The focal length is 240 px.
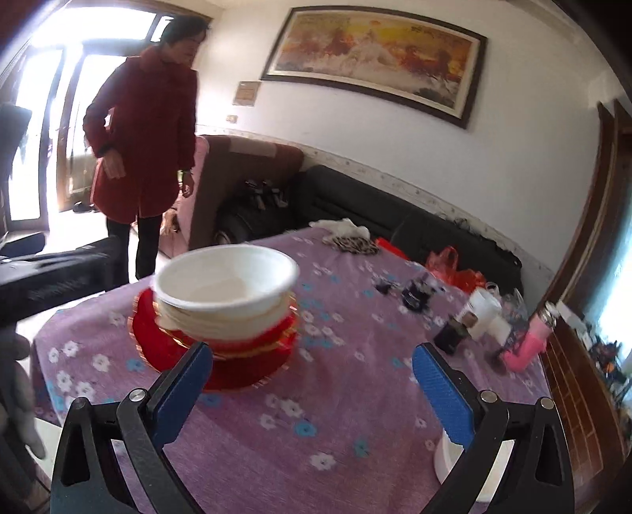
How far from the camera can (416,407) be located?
11.51 inches

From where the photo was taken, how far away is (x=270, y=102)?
1.875 meters

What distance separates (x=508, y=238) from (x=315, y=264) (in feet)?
5.527

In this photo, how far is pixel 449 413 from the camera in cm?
6.9

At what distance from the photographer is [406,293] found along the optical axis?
54.7 centimetres

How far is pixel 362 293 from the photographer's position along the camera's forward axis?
0.520 metres

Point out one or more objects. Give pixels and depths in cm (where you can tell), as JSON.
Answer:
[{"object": "pink bottle", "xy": [529, 344]}, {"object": "white cup", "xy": [484, 312], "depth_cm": 45.8}, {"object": "small white bowl", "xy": [448, 461], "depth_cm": 17.0}]

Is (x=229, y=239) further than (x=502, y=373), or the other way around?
(x=229, y=239)

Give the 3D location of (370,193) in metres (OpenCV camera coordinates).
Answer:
(0.402, -0.556, 1.602)

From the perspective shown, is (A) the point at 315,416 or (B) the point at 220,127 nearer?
(A) the point at 315,416

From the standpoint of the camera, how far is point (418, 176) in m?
1.582

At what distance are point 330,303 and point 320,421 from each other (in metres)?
0.241

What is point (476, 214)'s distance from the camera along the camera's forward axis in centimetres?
145.4

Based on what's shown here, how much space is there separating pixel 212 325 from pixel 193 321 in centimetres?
1.7

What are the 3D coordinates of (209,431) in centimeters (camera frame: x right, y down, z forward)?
(-10.3, 15.9, 19.1)

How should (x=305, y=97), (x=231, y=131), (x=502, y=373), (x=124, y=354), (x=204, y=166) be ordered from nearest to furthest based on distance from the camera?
(x=124, y=354) < (x=502, y=373) < (x=204, y=166) < (x=305, y=97) < (x=231, y=131)

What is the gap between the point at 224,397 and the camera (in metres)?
0.233

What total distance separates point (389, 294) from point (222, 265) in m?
0.400
